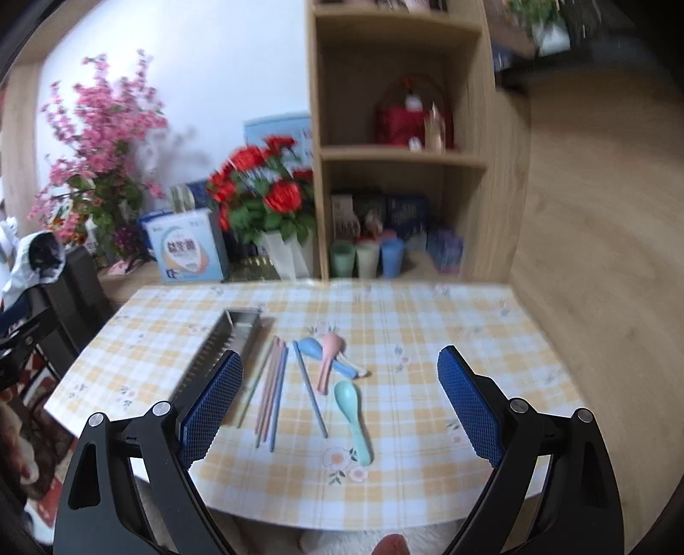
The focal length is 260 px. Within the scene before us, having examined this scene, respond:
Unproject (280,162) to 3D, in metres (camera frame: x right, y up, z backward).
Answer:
(-0.133, 0.281, -0.557)

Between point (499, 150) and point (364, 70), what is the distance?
52.6 centimetres

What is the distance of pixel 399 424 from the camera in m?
0.35

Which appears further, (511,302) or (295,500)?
(511,302)

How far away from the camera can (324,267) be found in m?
0.69

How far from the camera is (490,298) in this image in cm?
62.5

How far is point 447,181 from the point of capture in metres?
0.81

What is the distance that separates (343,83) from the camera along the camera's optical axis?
0.70 meters

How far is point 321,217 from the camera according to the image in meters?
0.61

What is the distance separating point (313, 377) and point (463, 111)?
0.79 meters

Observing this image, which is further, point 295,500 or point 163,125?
point 163,125

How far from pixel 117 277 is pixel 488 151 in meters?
1.49

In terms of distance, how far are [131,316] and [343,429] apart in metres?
0.69

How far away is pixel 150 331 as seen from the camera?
1.828 ft

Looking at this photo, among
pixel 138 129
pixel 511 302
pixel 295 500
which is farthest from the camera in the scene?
pixel 138 129

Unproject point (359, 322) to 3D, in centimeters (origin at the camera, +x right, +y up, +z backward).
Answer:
(4.9, -8.6, -58.0)

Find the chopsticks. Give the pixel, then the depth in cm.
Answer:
(272, 392), 41.7 cm

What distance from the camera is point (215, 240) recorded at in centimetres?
77.5

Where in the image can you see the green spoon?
(353, 416)

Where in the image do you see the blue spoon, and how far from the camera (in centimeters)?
(310,346), 49.9 centimeters
